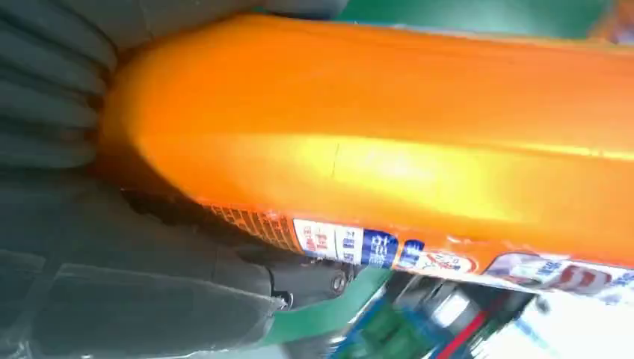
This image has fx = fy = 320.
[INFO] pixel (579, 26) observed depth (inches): 19.9
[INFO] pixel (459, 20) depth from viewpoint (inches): 14.0
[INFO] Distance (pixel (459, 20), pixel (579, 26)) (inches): 12.0
